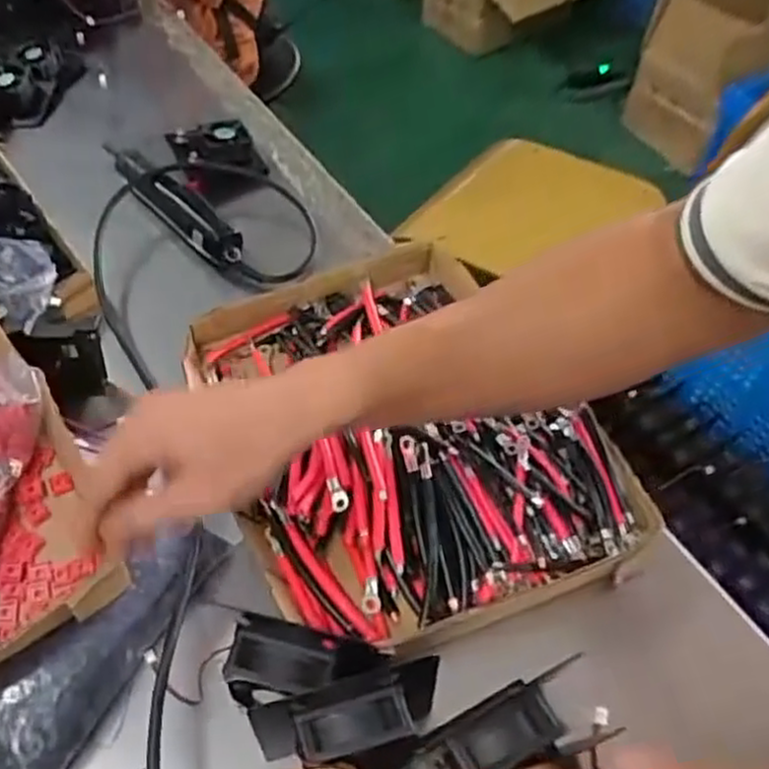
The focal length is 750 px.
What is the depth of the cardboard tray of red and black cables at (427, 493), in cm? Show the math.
Edge pixels: (249, 541), (589, 407)
Physical size ≈ 26.3 cm
Apparent size = √((589 - 249)² + (541 - 407)²) = 365 px
Distance = focal length × physical size / apparent size = 750 × 26.3 / 365 = 54.0 cm
